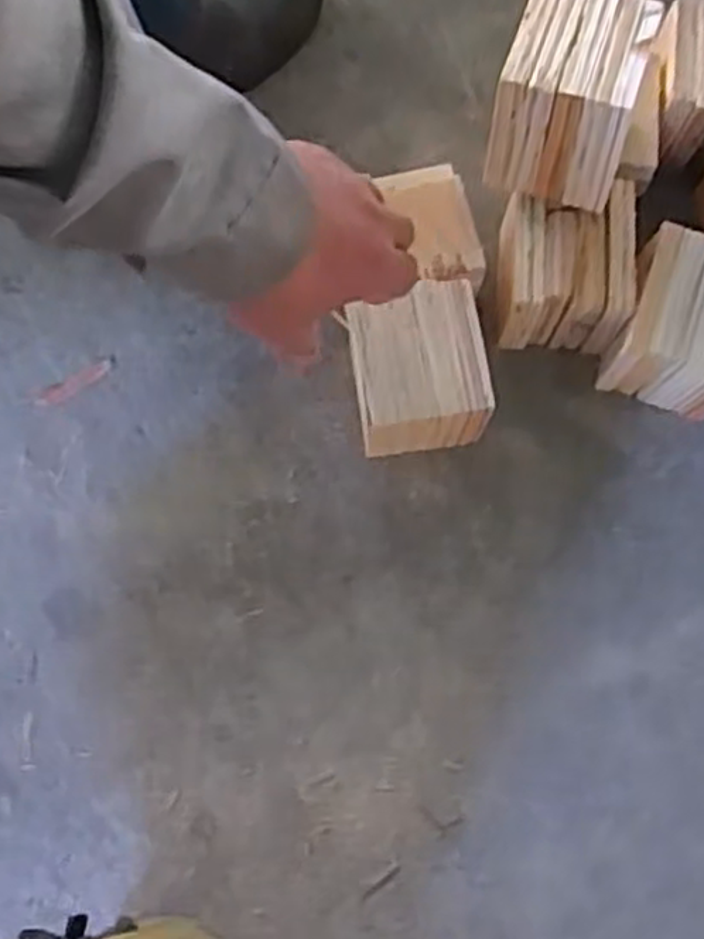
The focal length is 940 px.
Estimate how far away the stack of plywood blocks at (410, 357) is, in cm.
63.1
